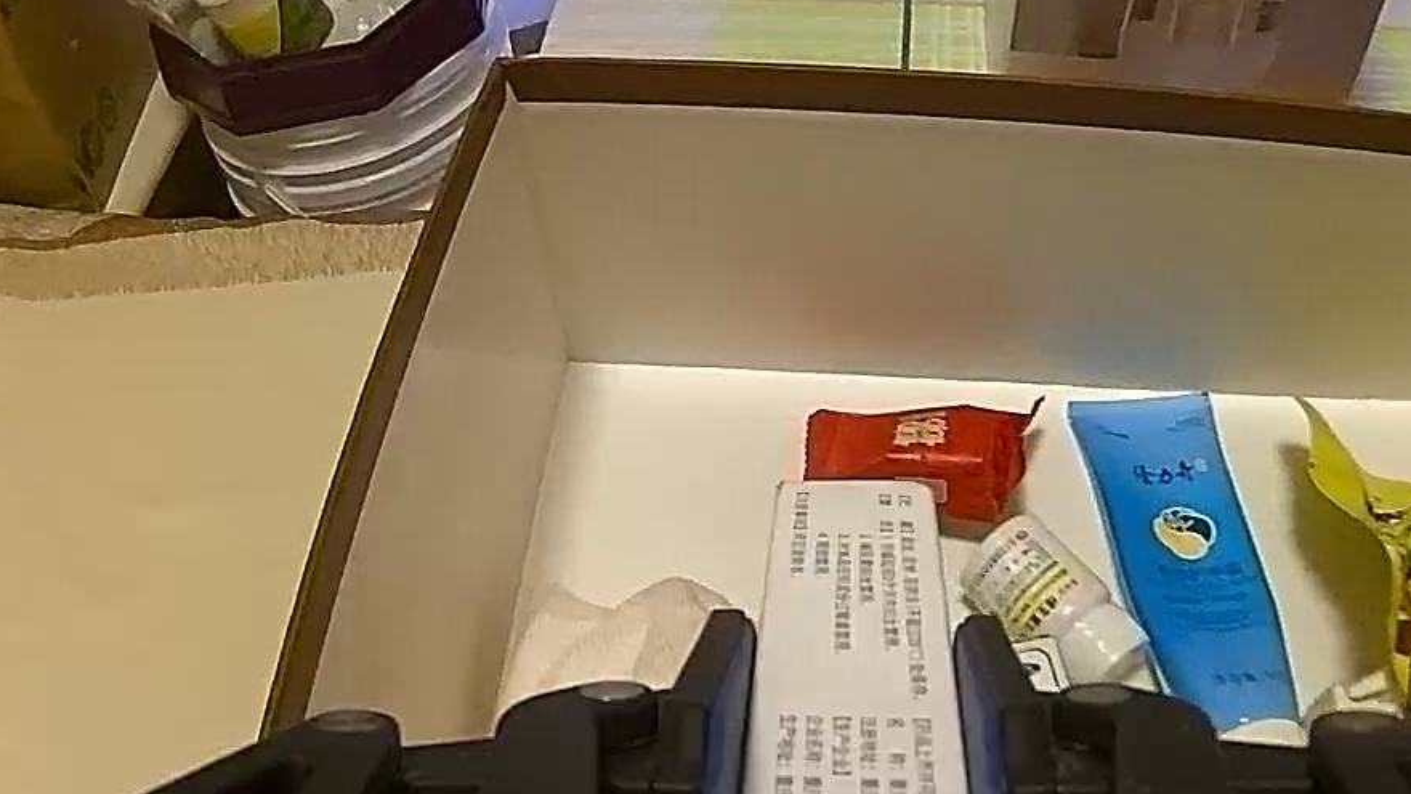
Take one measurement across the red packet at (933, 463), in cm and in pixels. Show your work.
Actual size ≈ 6.0 cm
Edge pixels: (805, 463), (1023, 463)
Apparent size = 1023 - 805 = 218 px
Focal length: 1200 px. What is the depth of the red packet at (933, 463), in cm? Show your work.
Depth = focal length * actual size / apparent size = 1200 * 6.0 / 218 = 33.0 cm
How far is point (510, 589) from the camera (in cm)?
30.3
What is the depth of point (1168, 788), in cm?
8.8
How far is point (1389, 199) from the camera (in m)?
0.29
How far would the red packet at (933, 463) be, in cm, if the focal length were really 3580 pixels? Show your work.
Depth = focal length * actual size / apparent size = 3580 * 6.0 / 218 = 98.5 cm
